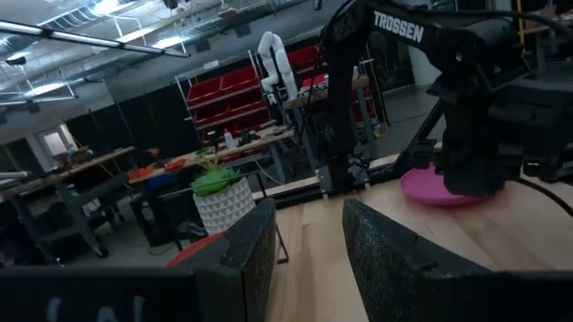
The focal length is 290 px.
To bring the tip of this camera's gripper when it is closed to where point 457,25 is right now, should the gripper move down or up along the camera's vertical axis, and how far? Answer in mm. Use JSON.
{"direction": "up", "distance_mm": 174}

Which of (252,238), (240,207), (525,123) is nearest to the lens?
(252,238)

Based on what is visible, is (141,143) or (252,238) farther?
(141,143)

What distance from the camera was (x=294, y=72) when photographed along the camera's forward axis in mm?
2642

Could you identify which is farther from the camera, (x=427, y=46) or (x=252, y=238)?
(x=427, y=46)

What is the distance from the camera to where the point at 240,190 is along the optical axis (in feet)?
2.16

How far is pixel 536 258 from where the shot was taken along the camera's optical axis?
356 mm

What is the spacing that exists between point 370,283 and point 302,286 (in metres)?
0.39

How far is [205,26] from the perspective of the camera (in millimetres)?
4548

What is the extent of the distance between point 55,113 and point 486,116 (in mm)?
5625

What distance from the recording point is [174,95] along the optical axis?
396.8 cm

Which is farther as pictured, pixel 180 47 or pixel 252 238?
pixel 180 47

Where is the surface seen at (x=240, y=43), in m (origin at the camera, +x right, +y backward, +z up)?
(-0.774, -4.649, 1.937)

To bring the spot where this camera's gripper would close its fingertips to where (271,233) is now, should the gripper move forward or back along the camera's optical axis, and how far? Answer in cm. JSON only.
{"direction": "back", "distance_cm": 2.1}

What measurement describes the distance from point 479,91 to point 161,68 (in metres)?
4.84

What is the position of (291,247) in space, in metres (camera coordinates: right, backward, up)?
(0.006, -0.565, -0.163)

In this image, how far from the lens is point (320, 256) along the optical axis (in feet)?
1.65

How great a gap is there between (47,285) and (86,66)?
5538 millimetres

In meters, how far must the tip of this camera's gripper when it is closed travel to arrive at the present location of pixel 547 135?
0.31

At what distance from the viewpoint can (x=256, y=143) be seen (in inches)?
106.53

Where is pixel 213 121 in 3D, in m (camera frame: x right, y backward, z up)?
(-0.954, -3.691, 0.541)

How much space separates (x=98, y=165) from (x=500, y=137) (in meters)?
4.23

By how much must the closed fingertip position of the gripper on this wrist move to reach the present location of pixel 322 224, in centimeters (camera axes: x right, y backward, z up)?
(6.2, -50.2, -10.8)

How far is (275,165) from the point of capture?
3126 millimetres

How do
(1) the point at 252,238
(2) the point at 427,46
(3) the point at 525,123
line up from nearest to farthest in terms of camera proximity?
(1) the point at 252,238 < (3) the point at 525,123 < (2) the point at 427,46

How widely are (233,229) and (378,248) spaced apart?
0.04 meters

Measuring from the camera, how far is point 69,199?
3.22 meters
